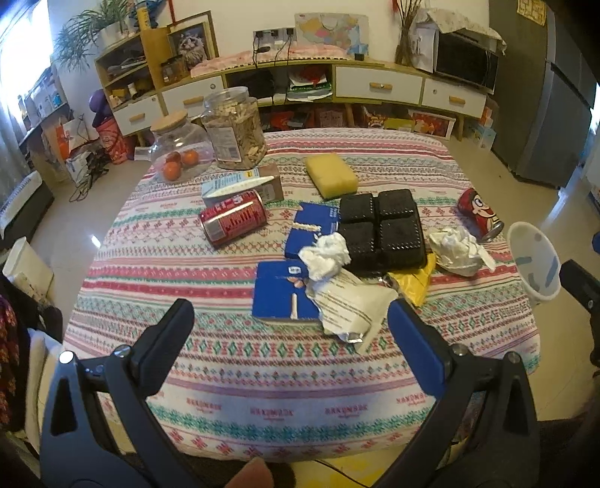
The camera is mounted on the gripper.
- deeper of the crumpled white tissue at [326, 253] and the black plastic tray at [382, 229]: The black plastic tray
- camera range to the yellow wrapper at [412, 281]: 235 mm
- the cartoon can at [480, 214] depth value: 255 mm
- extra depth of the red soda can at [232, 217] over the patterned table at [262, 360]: 76 mm
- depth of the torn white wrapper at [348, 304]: 213 mm
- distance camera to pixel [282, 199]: 351 mm
